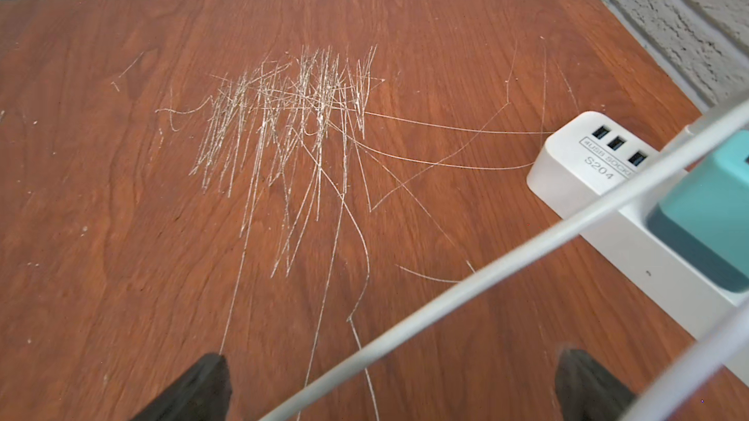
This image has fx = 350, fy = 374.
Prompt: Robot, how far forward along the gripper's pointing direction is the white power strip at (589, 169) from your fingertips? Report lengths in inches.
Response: around 4.4in

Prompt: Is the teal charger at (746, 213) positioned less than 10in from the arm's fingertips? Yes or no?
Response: yes

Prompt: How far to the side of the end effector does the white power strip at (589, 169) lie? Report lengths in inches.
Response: right by 4.1in

